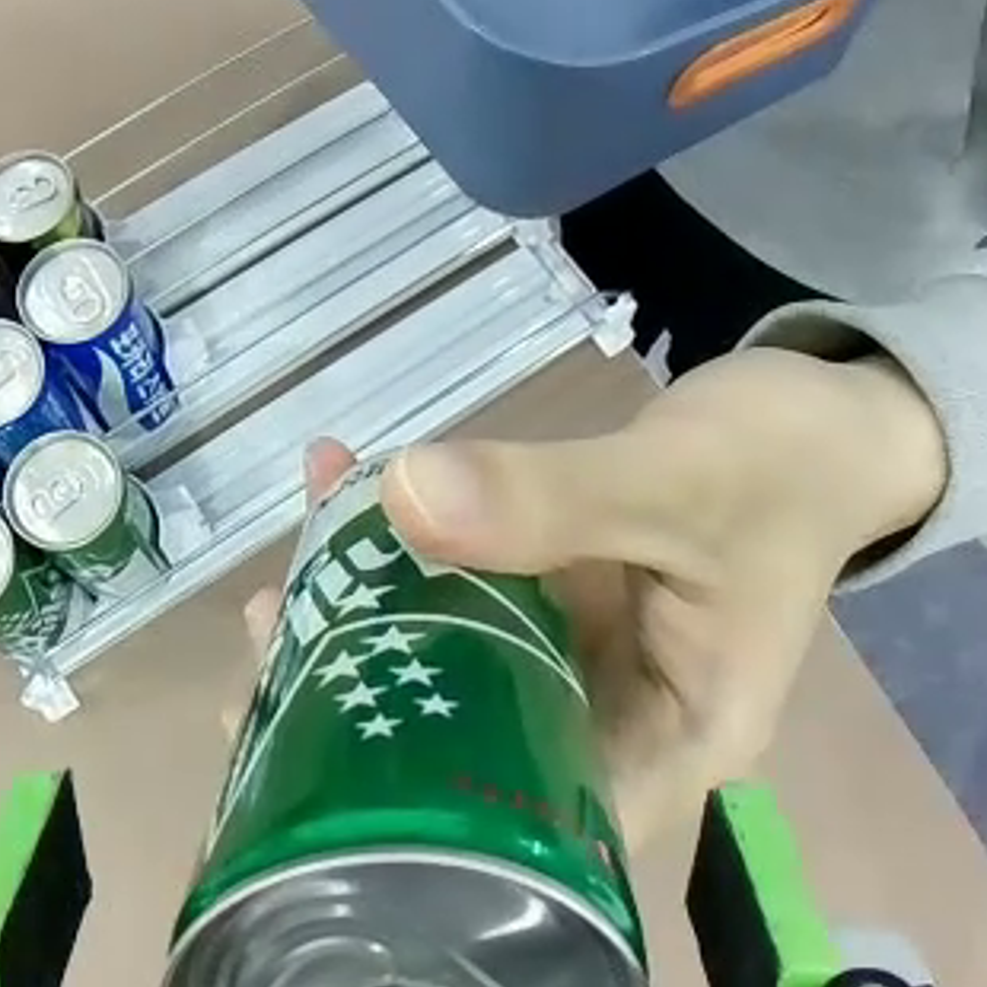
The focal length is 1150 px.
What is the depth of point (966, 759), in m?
1.419
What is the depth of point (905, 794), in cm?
55.6
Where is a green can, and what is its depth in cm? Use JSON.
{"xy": [74, 504], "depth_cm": 46.9}
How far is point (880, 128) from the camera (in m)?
0.498
